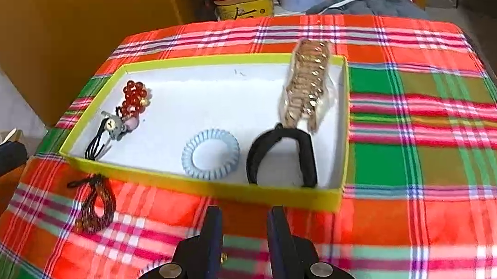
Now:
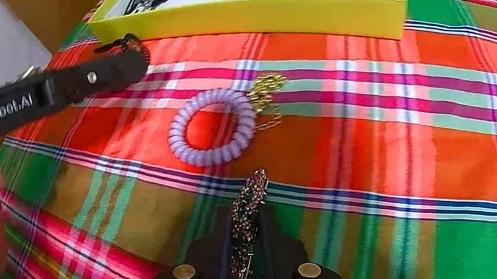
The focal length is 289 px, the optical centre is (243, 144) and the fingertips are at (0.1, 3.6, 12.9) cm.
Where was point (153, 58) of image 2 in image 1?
[118, 204]
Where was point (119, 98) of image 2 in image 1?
[90, 240]
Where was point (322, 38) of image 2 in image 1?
[265, 212]
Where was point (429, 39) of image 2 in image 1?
[366, 210]
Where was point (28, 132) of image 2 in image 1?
[13, 242]
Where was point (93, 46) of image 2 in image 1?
[66, 171]
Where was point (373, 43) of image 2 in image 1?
[311, 218]
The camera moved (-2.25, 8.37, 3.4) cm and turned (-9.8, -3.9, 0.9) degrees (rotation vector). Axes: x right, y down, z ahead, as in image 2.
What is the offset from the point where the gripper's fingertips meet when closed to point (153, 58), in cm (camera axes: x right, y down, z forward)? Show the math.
In image 1: (118, 204)
Lens distortion: too large to triangulate
Estimated depth: about 21.7 cm
Right of the camera: about -7.2 cm
Down from the camera: about -7.0 cm
Offset = (right, down, depth) - fingertips = (-7.2, -7.0, 21.7) - (0.1, 3.6, 12.9) = (-7.3, -10.6, 8.8) cm
Would the fingertips close on that exact spot? no
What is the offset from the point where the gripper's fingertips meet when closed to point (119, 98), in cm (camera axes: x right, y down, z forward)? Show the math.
In image 1: (90, 240)
Lens distortion: too large to triangulate
Estimated depth: about 20.6 cm
Right of the camera: about -9.6 cm
Down from the camera: about -3.6 cm
Offset = (right, down, depth) - fingertips = (-9.6, -3.6, 20.6) - (0.1, 3.6, 12.9) = (-9.7, -7.2, 7.7) cm
Would the fingertips close on that exact spot? no
